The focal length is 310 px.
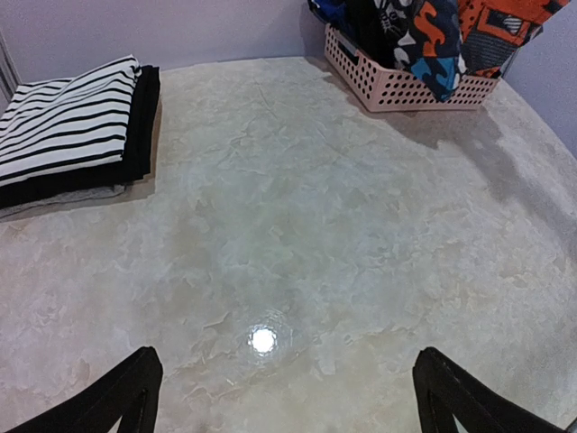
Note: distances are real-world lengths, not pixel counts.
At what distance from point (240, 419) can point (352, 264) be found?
17.8 centimetres

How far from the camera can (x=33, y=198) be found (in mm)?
272

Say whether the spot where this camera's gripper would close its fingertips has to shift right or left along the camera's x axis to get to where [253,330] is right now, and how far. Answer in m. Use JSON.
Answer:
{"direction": "left", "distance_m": 0.028}

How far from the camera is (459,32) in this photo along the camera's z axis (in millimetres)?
261

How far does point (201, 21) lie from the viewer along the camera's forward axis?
17.49 inches

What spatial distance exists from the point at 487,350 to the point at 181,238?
0.337 m

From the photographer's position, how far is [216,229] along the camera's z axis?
1.003 ft

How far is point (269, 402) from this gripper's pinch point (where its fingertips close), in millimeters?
161

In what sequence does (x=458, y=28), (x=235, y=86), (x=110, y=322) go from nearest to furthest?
1. (x=110, y=322)
2. (x=458, y=28)
3. (x=235, y=86)

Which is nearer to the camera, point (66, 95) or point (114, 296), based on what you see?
point (114, 296)

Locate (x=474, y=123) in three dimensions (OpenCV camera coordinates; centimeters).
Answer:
(34.5, -16.2, 47.4)

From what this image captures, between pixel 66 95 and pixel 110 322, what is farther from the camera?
pixel 66 95

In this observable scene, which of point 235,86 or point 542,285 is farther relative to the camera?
point 235,86

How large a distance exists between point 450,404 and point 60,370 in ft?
0.988

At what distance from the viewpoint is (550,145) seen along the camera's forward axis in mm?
487

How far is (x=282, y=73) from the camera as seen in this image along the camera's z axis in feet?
1.598

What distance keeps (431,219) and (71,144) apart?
1.347 ft

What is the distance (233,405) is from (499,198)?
426 millimetres

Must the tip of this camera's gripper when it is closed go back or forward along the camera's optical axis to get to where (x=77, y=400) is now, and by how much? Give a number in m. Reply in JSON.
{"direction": "back", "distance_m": 0.037}

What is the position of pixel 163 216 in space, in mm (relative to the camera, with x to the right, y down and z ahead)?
(-130, 5, 307)

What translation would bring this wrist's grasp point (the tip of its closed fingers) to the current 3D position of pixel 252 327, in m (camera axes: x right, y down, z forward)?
(-0.029, 0.048, 0.160)

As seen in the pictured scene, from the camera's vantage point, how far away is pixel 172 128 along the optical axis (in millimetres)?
387

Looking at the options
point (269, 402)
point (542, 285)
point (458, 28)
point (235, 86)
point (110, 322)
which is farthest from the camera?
point (235, 86)

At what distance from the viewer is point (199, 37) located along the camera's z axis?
0.468 meters

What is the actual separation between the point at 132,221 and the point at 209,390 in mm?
189

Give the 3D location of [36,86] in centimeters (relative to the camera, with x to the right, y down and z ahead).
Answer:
(-37.9, -19.0, 33.2)

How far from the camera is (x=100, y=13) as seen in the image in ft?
1.207
